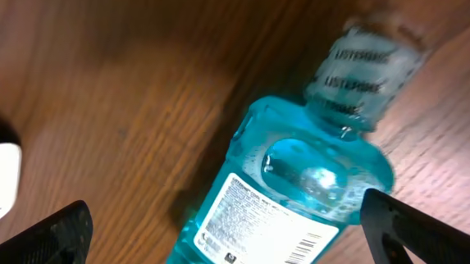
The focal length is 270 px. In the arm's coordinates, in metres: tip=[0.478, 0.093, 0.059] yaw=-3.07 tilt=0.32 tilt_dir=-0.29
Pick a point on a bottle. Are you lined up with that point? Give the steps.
Bottle: pixel (302, 166)
Where the gripper would land: (241, 171)
Gap right in the image ≈ 0.027 m
Gap up in the image ≈ 0.008 m
Image right, in the arm's axes = (cos(yaw), sin(yaw)) = (cos(-3.07), sin(-3.07)) = (-0.997, -0.072)
Image up, in the arm's axes = (-sin(yaw), cos(yaw)) = (0.072, -0.997)
Move = gap right × image right + gap up × image up = 0.027 × (-0.997, -0.072) + 0.008 × (0.072, -0.997) = (-0.026, -0.010) m
New position = tip + move = (0.478, 0.093) + (-0.026, -0.010) = (0.452, 0.083) m
Length of the move = √((-0.026)² + (-0.010)²) = 0.028 m
Lined up (within 0.02 m)? 0.028 ≥ 0.02, so no
